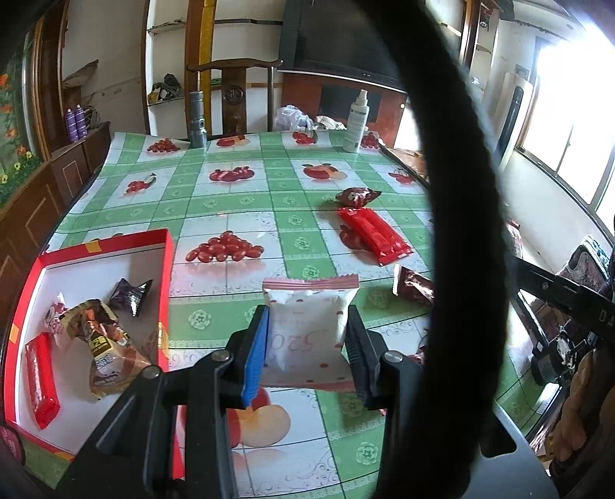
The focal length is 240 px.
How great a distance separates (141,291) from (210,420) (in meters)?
0.20

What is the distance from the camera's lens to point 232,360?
7.5 cm

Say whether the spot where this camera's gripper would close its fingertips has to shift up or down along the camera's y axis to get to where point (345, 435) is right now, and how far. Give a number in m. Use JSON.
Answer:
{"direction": "down", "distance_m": 0.115}

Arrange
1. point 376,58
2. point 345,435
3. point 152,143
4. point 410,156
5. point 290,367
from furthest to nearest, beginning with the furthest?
point 410,156
point 376,58
point 152,143
point 345,435
point 290,367

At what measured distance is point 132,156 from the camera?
17.74 inches

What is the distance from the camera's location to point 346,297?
0.12m

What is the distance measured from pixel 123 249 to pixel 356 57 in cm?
171.5

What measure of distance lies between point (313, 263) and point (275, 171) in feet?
0.82

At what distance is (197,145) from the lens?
518 millimetres

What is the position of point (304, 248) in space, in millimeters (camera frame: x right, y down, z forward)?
(-1, -6, 298)

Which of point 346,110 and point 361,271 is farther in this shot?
point 346,110

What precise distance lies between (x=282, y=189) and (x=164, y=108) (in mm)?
1323

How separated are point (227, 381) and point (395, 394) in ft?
0.18

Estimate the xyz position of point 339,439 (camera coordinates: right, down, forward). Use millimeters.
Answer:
(28, 152, 147)

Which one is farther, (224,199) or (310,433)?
(224,199)

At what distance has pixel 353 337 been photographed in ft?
0.31

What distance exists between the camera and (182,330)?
19.9 cm

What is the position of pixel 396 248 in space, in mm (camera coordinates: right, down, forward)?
(123, -7, 303)

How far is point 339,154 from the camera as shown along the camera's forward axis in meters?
0.55

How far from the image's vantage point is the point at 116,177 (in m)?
0.40

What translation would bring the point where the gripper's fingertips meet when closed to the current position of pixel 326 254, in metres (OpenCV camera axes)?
(0.028, -0.034, 0.166)

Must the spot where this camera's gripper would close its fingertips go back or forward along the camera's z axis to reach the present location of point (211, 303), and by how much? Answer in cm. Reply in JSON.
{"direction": "forward", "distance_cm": 9.6}

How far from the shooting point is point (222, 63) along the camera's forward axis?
2.512 feet

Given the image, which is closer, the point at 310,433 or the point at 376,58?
the point at 310,433

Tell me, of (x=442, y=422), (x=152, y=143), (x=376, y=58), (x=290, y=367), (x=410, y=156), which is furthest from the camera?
(x=410, y=156)

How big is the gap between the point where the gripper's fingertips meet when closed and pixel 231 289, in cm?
13.6

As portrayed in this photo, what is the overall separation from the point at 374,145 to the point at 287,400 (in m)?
0.67
